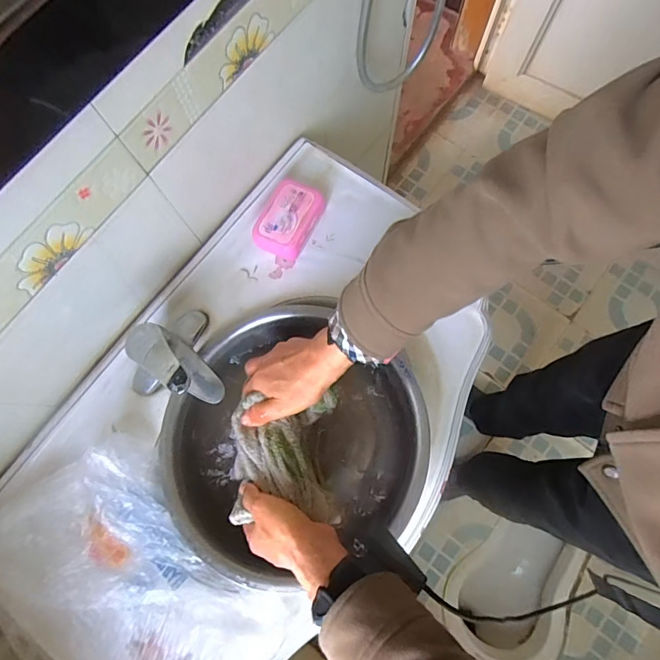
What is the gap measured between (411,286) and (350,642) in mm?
264

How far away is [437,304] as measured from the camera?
13.83 inches

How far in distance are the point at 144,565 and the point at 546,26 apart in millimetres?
1581

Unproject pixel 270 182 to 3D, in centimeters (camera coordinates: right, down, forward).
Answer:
(-9.0, -22.3, 63.1)

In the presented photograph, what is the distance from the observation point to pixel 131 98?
15.08 inches

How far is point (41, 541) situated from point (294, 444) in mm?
340

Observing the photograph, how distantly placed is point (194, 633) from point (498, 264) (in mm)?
542

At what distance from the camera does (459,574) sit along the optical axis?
1.17 metres

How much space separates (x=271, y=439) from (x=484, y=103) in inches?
59.42

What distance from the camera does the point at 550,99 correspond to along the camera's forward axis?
1436 millimetres

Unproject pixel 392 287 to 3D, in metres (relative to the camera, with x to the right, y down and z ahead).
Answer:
(0.053, -0.036, 0.353)

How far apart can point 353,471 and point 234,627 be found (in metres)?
0.24

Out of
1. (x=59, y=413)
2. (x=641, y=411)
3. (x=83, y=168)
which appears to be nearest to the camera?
(x=641, y=411)

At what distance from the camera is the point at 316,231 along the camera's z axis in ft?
2.06

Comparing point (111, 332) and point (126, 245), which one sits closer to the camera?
point (126, 245)

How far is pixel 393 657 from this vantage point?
277 mm

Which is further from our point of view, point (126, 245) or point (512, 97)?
point (512, 97)

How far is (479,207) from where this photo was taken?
290mm

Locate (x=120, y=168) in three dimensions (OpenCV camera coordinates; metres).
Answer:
(-0.211, -0.162, 0.419)

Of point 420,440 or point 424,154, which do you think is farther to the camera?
point 424,154

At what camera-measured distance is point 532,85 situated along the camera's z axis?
1415 millimetres

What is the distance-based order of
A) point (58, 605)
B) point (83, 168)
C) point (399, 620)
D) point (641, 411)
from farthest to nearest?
point (58, 605)
point (83, 168)
point (399, 620)
point (641, 411)

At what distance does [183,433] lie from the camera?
0.58 meters
